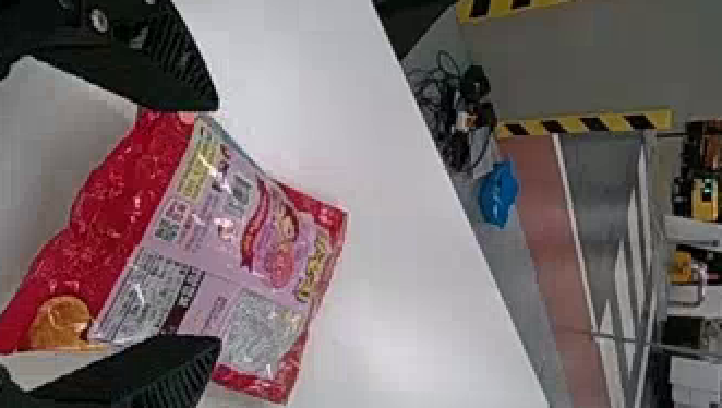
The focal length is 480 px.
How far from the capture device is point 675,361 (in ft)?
27.262

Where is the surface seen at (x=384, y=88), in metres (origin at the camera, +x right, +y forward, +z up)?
(0.027, 0.526, 0.127)

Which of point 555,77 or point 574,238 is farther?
point 574,238

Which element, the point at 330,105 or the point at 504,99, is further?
the point at 504,99

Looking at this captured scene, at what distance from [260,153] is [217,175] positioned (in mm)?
111

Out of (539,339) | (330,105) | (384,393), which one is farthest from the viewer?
(539,339)

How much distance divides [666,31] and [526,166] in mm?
1256

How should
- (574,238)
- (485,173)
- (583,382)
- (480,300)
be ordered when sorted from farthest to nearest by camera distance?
(583,382)
(574,238)
(485,173)
(480,300)

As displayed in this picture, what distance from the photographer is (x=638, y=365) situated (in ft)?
22.588

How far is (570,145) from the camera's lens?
3677 mm

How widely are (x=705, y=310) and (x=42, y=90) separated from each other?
1038.1cm

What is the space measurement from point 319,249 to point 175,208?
154mm

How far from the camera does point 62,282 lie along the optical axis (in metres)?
0.235

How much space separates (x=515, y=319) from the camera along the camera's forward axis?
2838 mm

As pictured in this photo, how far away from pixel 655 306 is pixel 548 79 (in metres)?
7.705

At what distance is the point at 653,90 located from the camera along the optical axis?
1894mm

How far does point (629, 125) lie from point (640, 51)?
0.337m

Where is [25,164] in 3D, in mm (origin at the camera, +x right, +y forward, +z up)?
(-186, 271, 22)

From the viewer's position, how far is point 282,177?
41.7 cm

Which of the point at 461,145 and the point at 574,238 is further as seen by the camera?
the point at 574,238

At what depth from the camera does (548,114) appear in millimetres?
2193

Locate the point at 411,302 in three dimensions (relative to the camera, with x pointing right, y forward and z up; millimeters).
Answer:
(63, 590, -124)

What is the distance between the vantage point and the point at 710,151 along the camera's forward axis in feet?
29.160
